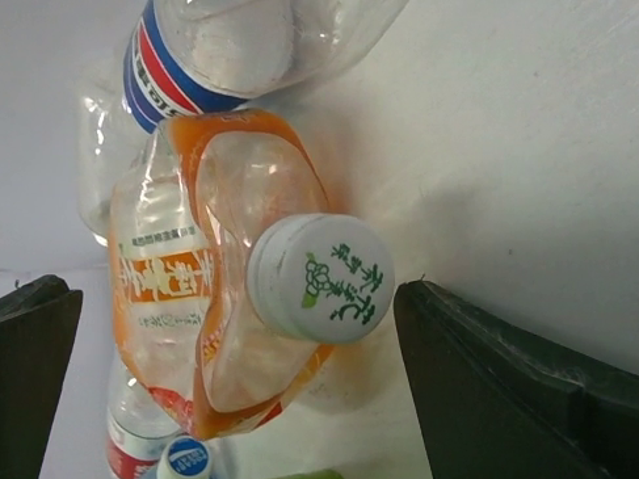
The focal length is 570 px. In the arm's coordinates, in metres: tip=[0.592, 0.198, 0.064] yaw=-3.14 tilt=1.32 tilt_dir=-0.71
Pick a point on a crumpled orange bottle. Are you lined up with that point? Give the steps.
Crumpled orange bottle: at (169, 277)
Where the gripper would land if it went straight down: (393, 270)
Offset right in the image ≈ -0.068 m
Offset up in the image ≈ -0.017 m
Image right, in the arm's axes = (cos(yaw), sin(yaw)) = (cos(-3.14), sin(-3.14)) = (-1.000, -0.002)
Image up, in the arm's axes = (-sin(yaw), cos(yaw)) = (0.002, -1.000)
Move = offset right × image right + offset up × image up = -0.068 × (-1.000, -0.002) + (-0.017) × (0.002, -1.000) = (0.068, 0.017) m
Goal = tip + move = (0.592, 0.198) + (0.068, 0.017) = (0.660, 0.215) m
Distance to move = √(0.068² + 0.017²) = 0.070 m
Lined up (within 0.02 m)? 0.070 ≥ 0.02, so no
